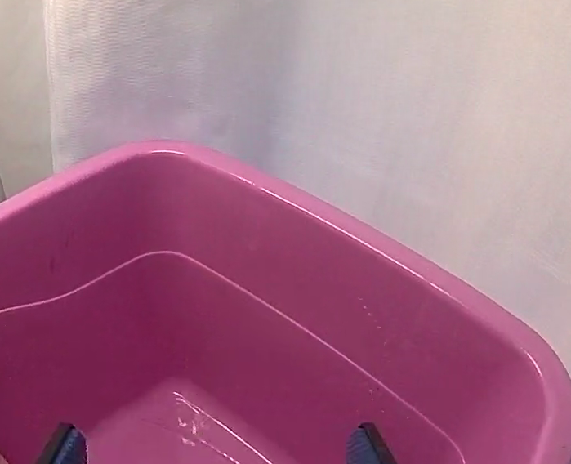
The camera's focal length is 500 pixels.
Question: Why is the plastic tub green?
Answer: It is pink, not green.

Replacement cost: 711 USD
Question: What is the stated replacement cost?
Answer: The stated replacement cost is 711 USD.

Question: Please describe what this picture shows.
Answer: The picture shows the inside of a glossy pink plastic tub in front of a pale, textured backdrop, with two dark gripper tips at the bottom edge.

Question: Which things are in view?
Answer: A pink plastic tub, a whitish backdrop and two dark gripper tips are in view.

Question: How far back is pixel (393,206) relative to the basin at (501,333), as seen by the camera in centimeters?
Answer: 7.8 centimeters

